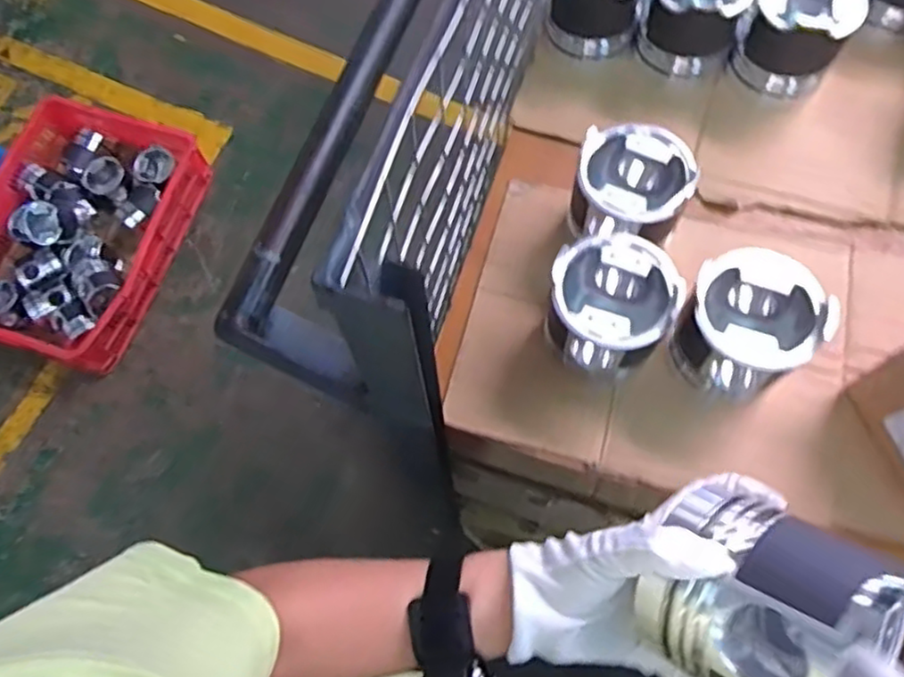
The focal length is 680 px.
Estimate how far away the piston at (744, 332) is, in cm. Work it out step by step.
Edge pixels: (789, 256), (726, 396)
Actual span ≈ 12.5 cm
Span in the image = √((789 − 726)² + (396 − 256)²) = 154 px
Distance = focal length × actual span ÷ span in the image = 680 × 12.5 ÷ 154 = 55.2 cm
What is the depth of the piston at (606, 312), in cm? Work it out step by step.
Edge pixels: (615, 232), (616, 375)
Actual span ≈ 12.0 cm
Span in the image = √((616 − 615)² + (375 − 232)²) = 143 px
Distance = focal length × actual span ÷ span in the image = 680 × 12.0 ÷ 143 = 57.1 cm
